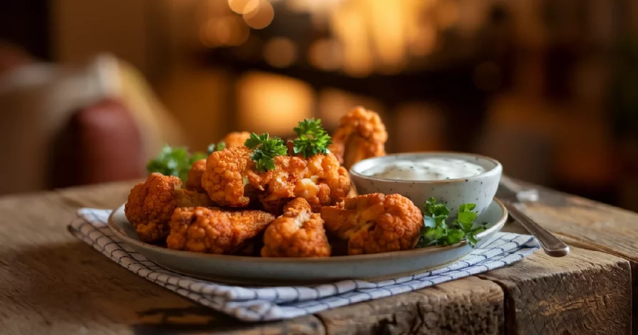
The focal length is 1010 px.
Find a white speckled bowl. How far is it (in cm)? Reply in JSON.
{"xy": [433, 188], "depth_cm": 67.9}
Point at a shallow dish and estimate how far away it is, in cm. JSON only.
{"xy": [306, 266], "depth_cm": 60.8}
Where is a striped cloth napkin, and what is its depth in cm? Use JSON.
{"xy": [298, 294], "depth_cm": 60.8}
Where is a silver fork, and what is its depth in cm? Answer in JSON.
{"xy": [531, 226], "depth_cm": 71.0}
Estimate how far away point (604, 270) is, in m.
0.67
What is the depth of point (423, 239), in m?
0.64
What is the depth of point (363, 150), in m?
0.79
